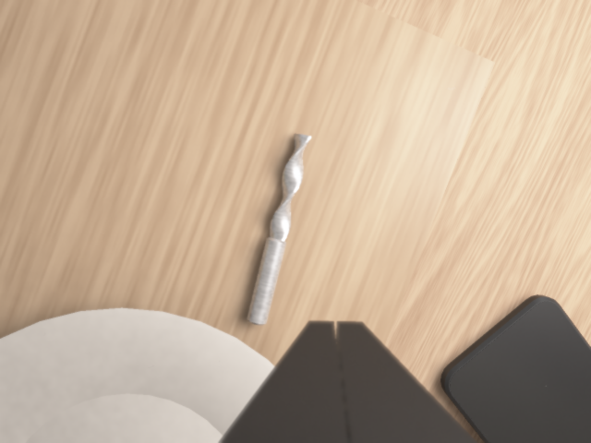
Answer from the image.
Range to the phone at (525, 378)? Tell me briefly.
It's 230 millimeters away.
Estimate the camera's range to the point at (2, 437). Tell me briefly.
Maybe 207 millimeters.
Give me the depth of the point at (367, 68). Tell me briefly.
Around 222 millimeters.
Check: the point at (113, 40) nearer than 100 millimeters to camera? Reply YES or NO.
NO.
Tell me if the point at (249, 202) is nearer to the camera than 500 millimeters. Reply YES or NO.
YES.
